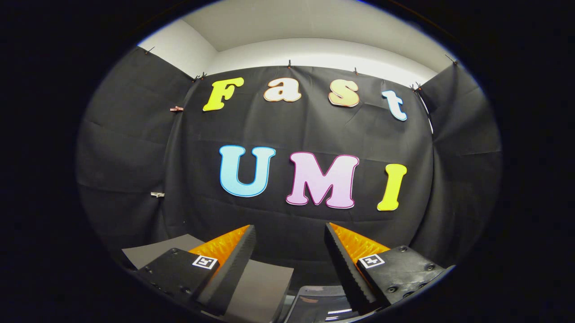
What's the depth to pixel (x=351, y=146) in centimeters? Roughly is fine.
Answer:
73
Work out how far pixel (x=249, y=98) is from pixel (x=190, y=150). Measure in centimeters. Roughly is fine.
Answer:
54
Find the distance between pixel (x=212, y=136) and pixel (x=312, y=118). Measure in centimeters. Roughly is fine.
Answer:
60
Pixel (x=351, y=146) and pixel (x=282, y=67): distance in centimeters? Roughly is fine.
Answer:
76
